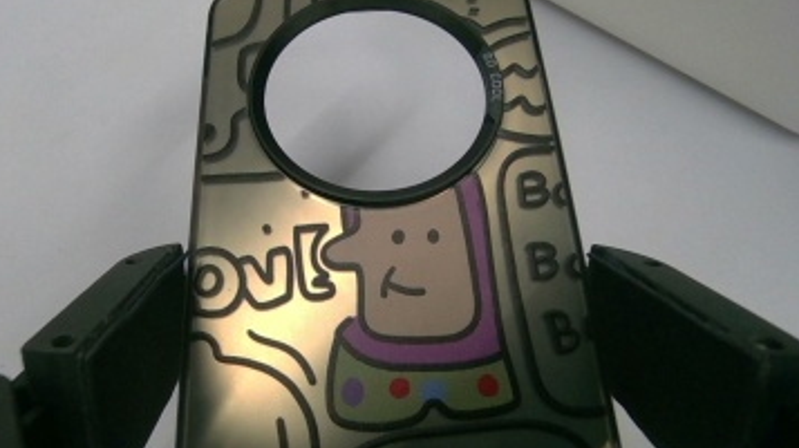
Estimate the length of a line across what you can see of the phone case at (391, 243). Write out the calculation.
Real span ≈ 7.0 cm
Opposite edges: (193, 243), (578, 243)
Span in pixels = 578 - 193 = 385 px
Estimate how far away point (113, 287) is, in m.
0.075
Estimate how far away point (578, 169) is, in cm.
17.2
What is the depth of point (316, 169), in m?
0.172
